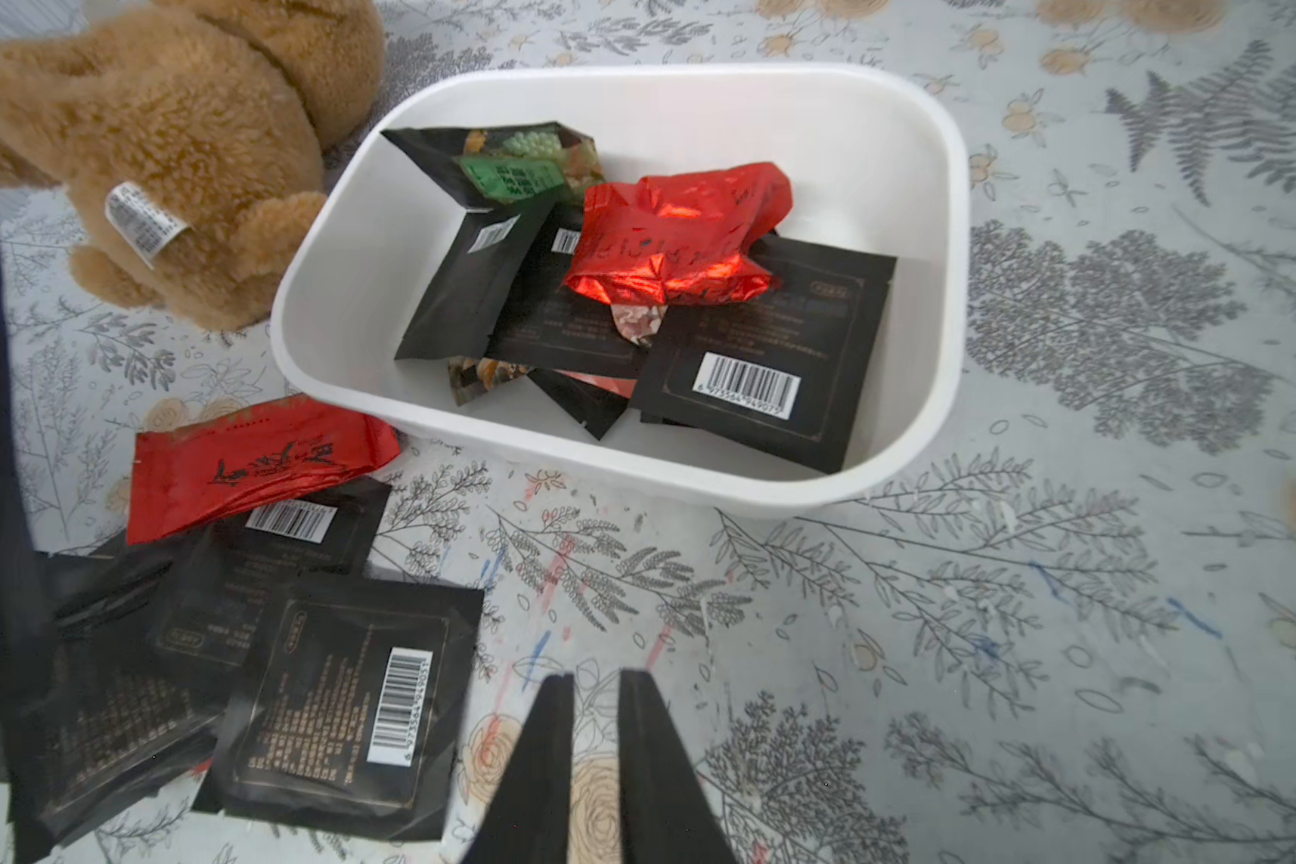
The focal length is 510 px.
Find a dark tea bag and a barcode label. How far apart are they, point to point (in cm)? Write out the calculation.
Dark tea bag: pixel (755, 370), depth ≈ 19.0 cm
Barcode label: pixel (402, 692), depth ≈ 18.6 cm
Difference in the image plane ≈ 17.1 cm
Depth difference = 19.0 - 18.6 = 0.4 cm
Straight-line distance = sqrt(difference in the image plane^2 + depth difference^2) = sqrt(17.1^2 + 0.4^2) = 17.1 cm
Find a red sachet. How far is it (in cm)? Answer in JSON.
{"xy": [286, 446], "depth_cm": 22.8}
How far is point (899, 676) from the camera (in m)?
0.165
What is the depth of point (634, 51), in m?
0.328
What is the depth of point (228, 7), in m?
0.271
